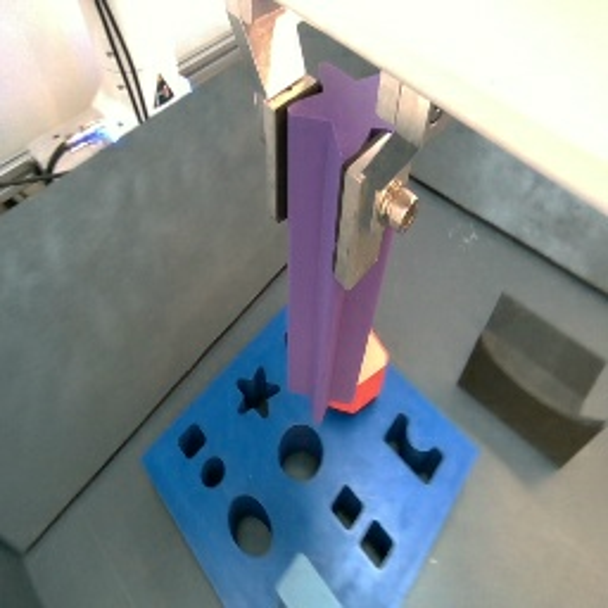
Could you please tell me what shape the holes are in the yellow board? The board is blue, with holes of various shapes.
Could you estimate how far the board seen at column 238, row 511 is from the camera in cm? 34.9
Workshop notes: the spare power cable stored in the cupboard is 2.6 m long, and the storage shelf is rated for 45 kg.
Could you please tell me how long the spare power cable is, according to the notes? According to the notes, the spare power cable is 2.6 m long.
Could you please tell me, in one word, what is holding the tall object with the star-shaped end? Gripper
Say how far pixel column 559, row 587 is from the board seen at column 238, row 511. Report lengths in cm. 29.9
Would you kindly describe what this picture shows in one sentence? A metal gripper holds a purple star-shaped block above a blue board with variously shaped holes, with a red block and a dark curved block nearby in a grey-walled area.
